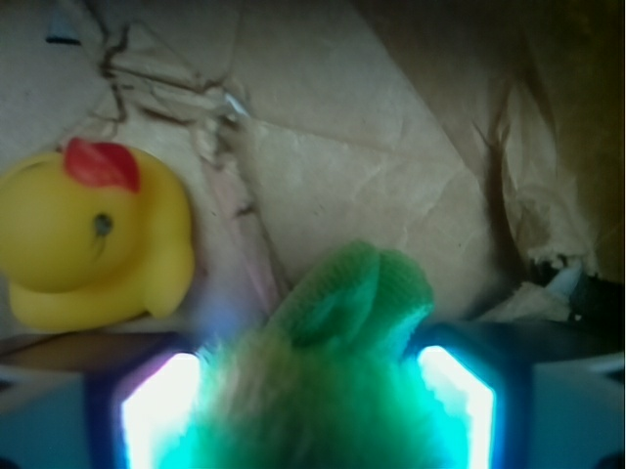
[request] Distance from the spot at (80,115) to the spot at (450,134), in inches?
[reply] 3.1
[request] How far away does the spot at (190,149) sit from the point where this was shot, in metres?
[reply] 0.065
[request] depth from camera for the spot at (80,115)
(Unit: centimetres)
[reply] 6.1
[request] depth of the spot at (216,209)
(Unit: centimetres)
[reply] 6.7
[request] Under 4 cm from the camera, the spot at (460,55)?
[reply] no
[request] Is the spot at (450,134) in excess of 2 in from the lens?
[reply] yes
